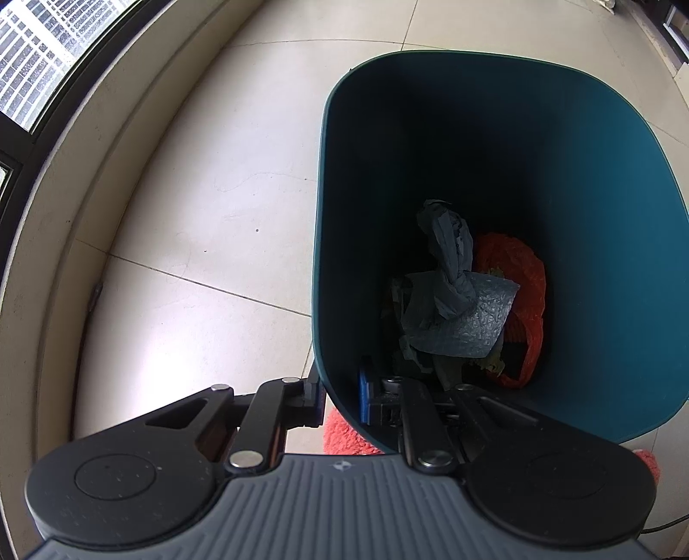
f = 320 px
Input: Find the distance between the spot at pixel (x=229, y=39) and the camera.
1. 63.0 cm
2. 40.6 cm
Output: 1
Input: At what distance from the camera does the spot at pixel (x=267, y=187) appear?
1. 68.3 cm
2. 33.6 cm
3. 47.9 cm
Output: 3
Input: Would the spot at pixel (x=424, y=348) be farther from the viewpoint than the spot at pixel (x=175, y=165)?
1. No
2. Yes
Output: 1
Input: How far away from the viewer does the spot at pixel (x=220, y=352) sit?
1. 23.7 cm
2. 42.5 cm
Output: 2
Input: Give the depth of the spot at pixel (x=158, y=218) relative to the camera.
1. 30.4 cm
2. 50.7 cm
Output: 2
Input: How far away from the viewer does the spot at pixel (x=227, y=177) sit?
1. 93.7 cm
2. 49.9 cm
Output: 2
